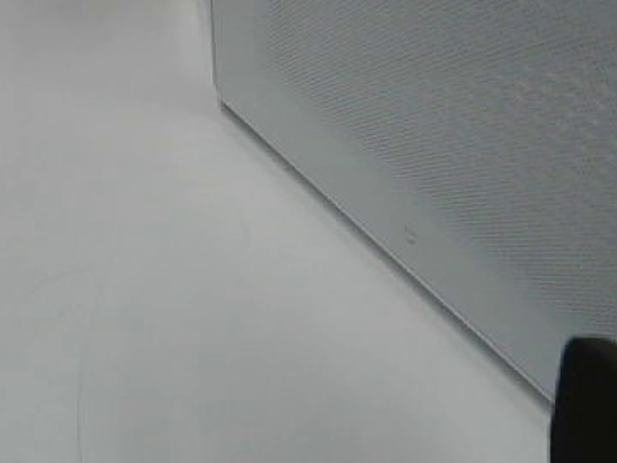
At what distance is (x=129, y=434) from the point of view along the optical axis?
0.39 meters

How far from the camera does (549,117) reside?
1.047 ft

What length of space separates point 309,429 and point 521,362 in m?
0.10

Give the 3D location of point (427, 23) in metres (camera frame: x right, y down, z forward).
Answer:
(0.047, -0.083, 0.348)

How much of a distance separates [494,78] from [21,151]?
30.2 cm

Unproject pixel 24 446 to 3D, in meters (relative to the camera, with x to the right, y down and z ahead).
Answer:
(-0.130, 0.099, 0.379)

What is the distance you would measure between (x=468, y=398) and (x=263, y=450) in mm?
100

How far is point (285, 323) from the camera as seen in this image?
43.0cm

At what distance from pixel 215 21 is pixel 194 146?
0.247 ft

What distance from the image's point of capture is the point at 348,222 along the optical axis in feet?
1.57

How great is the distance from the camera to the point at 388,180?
1.392 feet

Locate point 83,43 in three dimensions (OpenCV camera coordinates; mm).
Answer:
(-157, -131, 578)

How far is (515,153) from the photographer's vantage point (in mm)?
342

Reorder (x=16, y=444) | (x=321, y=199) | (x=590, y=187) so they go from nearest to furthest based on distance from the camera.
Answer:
(x=590, y=187) → (x=16, y=444) → (x=321, y=199)

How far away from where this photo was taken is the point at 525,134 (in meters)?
0.33

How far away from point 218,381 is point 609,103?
0.21 metres

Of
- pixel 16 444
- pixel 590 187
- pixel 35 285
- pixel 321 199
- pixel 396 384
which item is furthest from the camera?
pixel 321 199

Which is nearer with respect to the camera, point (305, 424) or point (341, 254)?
point (305, 424)

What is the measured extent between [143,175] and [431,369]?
0.665 feet

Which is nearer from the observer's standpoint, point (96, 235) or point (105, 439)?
point (105, 439)

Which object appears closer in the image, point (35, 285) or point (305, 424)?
point (305, 424)

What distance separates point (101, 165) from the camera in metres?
0.50

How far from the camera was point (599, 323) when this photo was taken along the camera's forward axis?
0.35 meters
